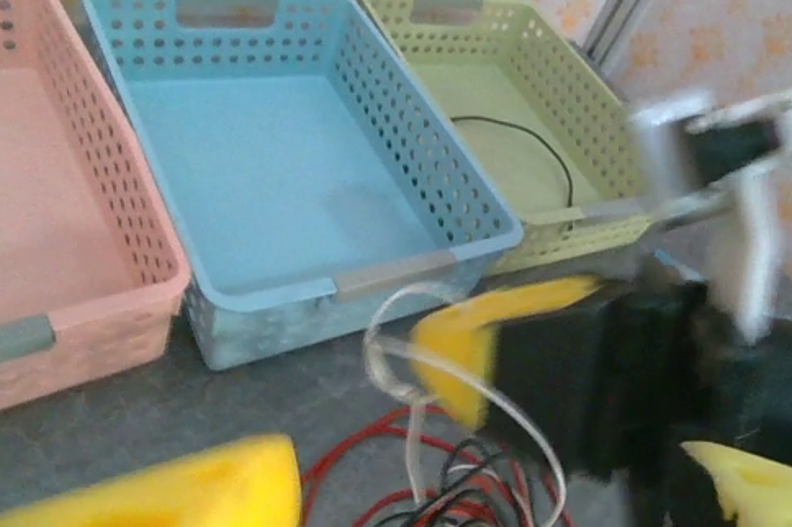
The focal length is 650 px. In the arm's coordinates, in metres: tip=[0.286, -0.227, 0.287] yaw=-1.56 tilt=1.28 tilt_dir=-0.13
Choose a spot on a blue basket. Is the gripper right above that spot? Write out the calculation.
Blue basket: pixel (321, 189)
Spot straight below the gripper: below the picture
Gap right in the picture ≈ -0.024 m
Gap up in the picture ≈ 0.343 m
Picture right, in the arm's axes = (cos(yaw), sin(yaw)) = (cos(-1.56), sin(-1.56)) = (0.011, -1.000)
Picture up, in the arm's axes = (-sin(yaw), cos(yaw)) = (1.000, 0.011)
Move = gap right × picture right + gap up × picture up = -0.024 × (0.011, -1.000) + 0.343 × (1.000, 0.011) = (0.343, 0.028) m
New position = tip + move = (0.286, -0.227) + (0.343, 0.028) = (0.629, -0.199) m
Distance to move = √(0.343² + 0.028²) = 0.344 m
Lined up (within 0.02 m)? 0.344 ≥ 0.02, so no
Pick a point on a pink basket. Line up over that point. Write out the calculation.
Pink basket: pixel (74, 267)
Spot straight below the gripper: below the picture
Gap right in the picture ≈ -0.152 m
Gap up in the picture ≈ 0.218 m
Picture right, in the arm's axes = (cos(yaw), sin(yaw)) = (cos(-1.56), sin(-1.56)) = (0.011, -1.000)
Picture up, in the arm's axes = (-sin(yaw), cos(yaw)) = (1.000, 0.011)
Move = gap right × picture right + gap up × picture up = -0.152 × (0.011, -1.000) + 0.218 × (1.000, 0.011) = (0.216, 0.154) m
New position = tip + move = (0.286, -0.227) + (0.216, 0.154) = (0.502, -0.073) m
Distance to move = √(0.216² + 0.154²) = 0.265 m
Lined up before moving (within 0.02 m)? 0.265 ≥ 0.02, so no
